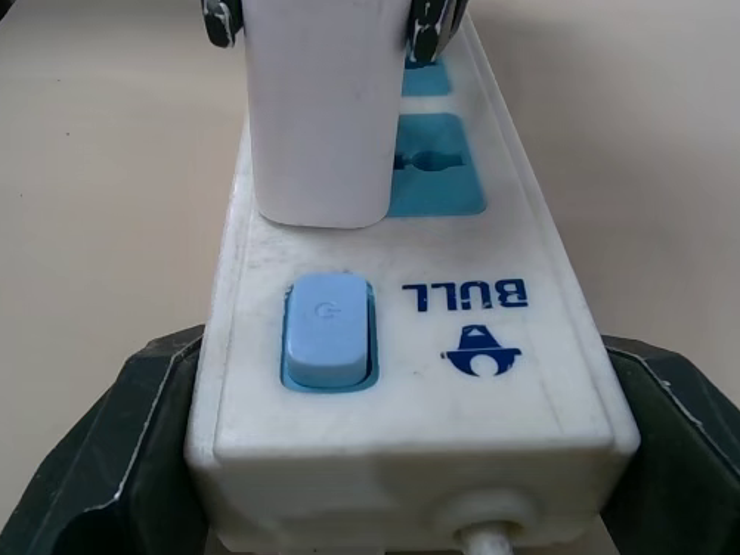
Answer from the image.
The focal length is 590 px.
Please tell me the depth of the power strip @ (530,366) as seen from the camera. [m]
Approx. 0.077m
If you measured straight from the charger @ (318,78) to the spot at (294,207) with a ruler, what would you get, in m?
Approx. 0.021m
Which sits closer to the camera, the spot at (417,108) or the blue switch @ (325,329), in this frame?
The blue switch @ (325,329)
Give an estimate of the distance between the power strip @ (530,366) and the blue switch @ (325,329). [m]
Approx. 0.027m
